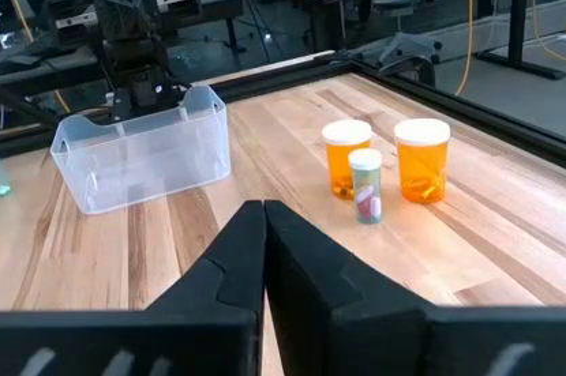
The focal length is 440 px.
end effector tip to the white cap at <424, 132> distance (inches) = 12.4
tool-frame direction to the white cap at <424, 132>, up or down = down
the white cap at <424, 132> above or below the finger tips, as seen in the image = above
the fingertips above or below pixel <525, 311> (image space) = above
